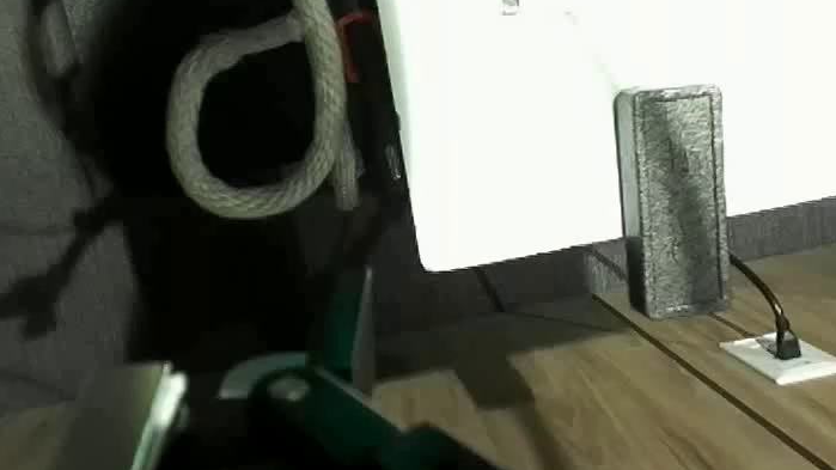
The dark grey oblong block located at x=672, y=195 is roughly 5.7 cm across.
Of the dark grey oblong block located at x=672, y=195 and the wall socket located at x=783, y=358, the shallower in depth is the dark grey oblong block.
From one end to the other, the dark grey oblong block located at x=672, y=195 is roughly 12.7 cm.
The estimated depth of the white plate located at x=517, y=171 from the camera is 48.4 cm.
